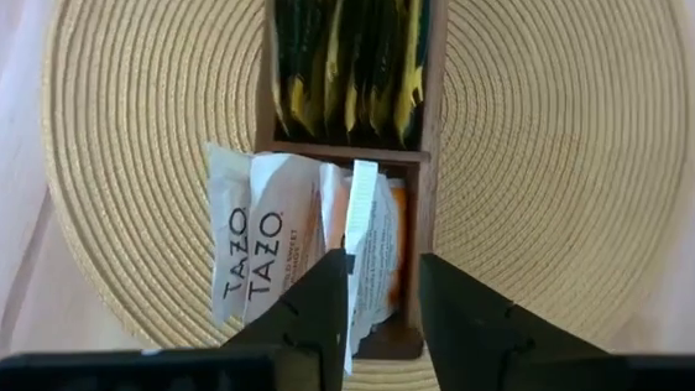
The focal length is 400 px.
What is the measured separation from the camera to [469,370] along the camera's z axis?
0.238ft

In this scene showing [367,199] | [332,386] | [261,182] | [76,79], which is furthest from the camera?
[76,79]

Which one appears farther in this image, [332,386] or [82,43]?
[82,43]

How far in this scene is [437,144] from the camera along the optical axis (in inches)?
6.92

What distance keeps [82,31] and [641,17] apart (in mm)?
312

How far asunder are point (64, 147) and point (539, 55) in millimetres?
264

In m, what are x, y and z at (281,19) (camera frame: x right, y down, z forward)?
(-0.022, -0.059, 0.135)

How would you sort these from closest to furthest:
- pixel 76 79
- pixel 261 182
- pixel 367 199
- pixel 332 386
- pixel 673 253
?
pixel 332 386
pixel 367 199
pixel 261 182
pixel 76 79
pixel 673 253

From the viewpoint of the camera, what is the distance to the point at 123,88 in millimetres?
211

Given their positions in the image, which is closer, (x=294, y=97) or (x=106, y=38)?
(x=294, y=97)

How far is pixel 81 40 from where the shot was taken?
8.18 inches

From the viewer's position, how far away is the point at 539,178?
0.228 m

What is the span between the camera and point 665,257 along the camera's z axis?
0.234m

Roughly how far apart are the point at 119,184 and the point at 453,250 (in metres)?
0.184

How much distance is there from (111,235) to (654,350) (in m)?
0.318

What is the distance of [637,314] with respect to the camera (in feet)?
0.765

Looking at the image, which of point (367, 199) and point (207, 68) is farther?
point (207, 68)

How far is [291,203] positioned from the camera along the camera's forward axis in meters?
0.156

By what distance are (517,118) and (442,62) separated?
0.077 meters

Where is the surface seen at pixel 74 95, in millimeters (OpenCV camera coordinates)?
(-142, -52, 209)

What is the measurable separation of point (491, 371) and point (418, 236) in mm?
110

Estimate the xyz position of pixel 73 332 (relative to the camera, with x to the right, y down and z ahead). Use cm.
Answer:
(-14.5, 7.3, 21.1)

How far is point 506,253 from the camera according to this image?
0.227 metres
